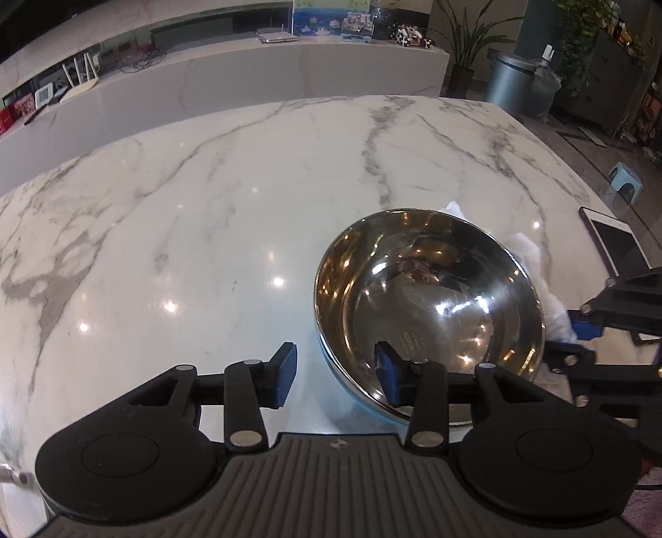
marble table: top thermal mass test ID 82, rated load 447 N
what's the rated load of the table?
447 N
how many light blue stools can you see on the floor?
There's one light blue stool, over on the right.
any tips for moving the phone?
Grip it lightly by its edges and keep pressure off the screen.
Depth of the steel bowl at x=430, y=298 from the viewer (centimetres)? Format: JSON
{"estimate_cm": 18.3}
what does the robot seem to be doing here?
It looks like it's gripping a shiny metal bowl by the rim, probably to hold or move it.
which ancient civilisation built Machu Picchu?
The Inca built Machu Picchu in the 15th century.
